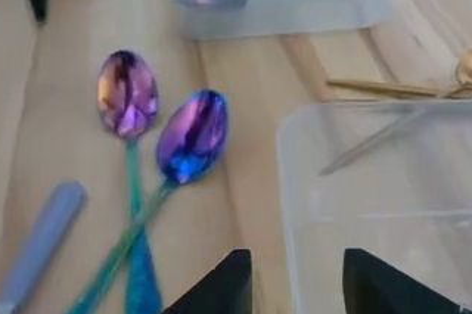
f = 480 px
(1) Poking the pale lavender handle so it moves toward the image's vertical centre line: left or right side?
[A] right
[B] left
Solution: B
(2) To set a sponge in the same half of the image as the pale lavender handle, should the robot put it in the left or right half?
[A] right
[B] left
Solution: B
